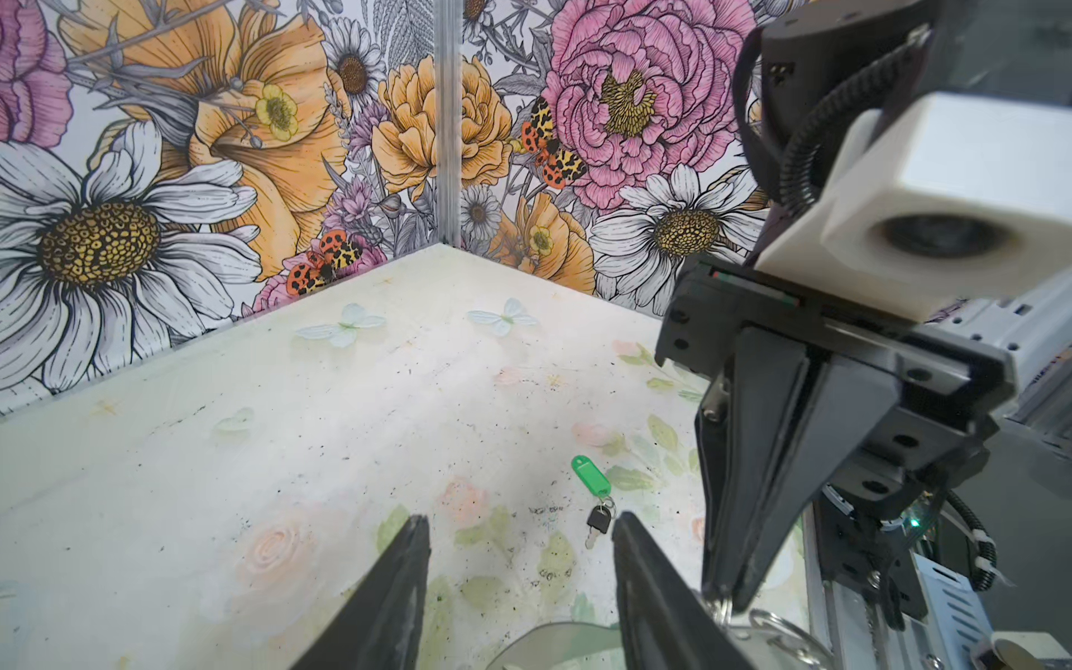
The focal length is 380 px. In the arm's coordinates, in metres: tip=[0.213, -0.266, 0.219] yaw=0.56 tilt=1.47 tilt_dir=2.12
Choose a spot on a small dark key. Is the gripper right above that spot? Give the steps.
Small dark key: pixel (598, 522)
Spot straight below the gripper: below the picture
Offset right in the picture ≈ 0.091 m
Offset up in the picture ≈ 0.142 m
Picture right, in the arm's axes = (cos(yaw), sin(yaw)) = (cos(0.56), sin(0.56)) = (0.847, 0.531)
Picture up, in the arm's axes = (-sin(yaw), cos(yaw)) = (-0.531, 0.847)
Move = offset right × picture right + offset up × picture up = 0.091 × (0.847, 0.531) + 0.142 × (-0.531, 0.847) = (0.002, 0.169) m
Goal = tip + move = (0.213, -0.266) + (0.002, 0.169) = (0.215, -0.097) m
Length of the move = √(0.002² + 0.169²) = 0.169 m
Lined up (within 0.02 m)? 0.169 ≥ 0.02, so no
